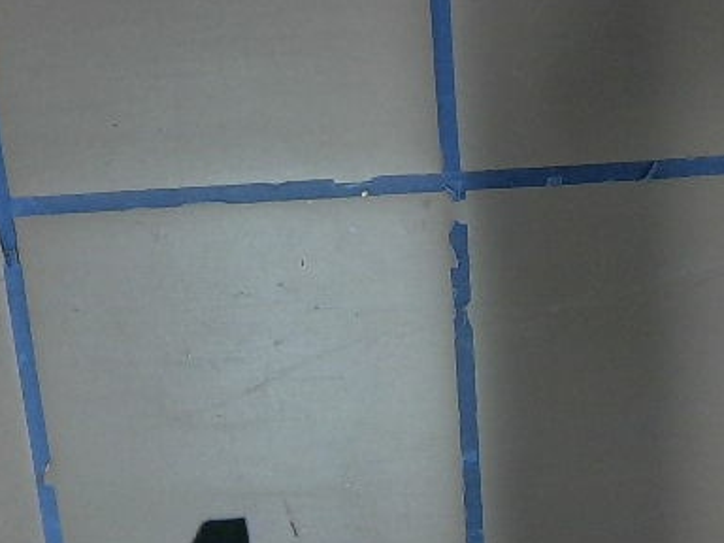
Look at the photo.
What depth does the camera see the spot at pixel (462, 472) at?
494 mm
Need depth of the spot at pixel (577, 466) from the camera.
486 mm
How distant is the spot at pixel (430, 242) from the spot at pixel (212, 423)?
160 mm
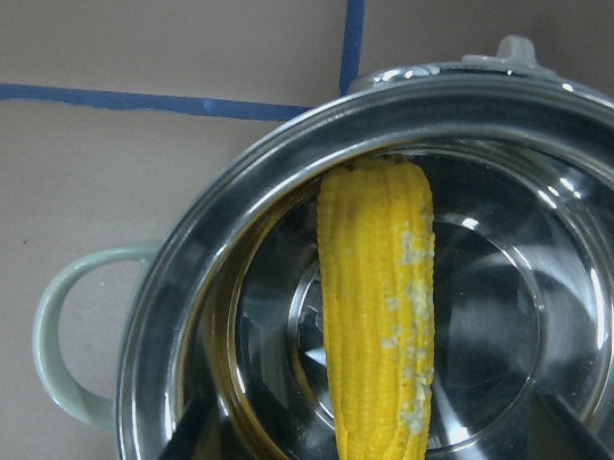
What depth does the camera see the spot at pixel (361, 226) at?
212 mm
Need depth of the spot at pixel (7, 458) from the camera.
345 mm
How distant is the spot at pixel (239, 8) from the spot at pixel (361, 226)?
159 mm
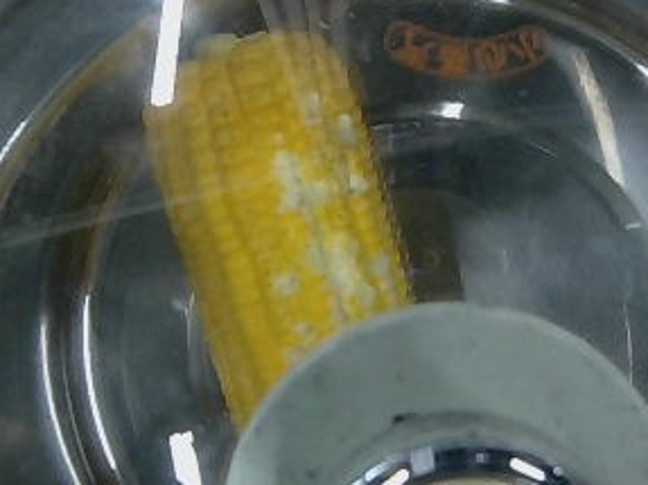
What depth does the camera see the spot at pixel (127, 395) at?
259 mm
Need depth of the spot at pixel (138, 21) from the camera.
206 mm
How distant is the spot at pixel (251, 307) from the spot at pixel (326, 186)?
32 mm
